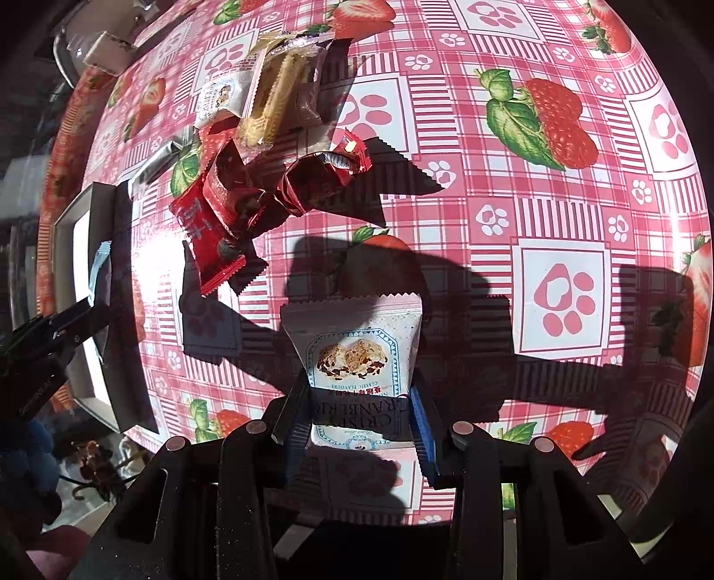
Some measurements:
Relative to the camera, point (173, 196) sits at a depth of 0.214 meters.
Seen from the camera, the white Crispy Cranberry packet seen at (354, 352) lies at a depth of 0.098 meters.
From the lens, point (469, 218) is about 0.164 meters away.
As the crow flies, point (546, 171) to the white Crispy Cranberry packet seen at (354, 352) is 0.179 meters.
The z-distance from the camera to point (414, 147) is 0.165 meters.
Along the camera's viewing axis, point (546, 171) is 0.145 meters out.
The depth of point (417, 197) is 0.170 meters.
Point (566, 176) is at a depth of 0.141 meters.
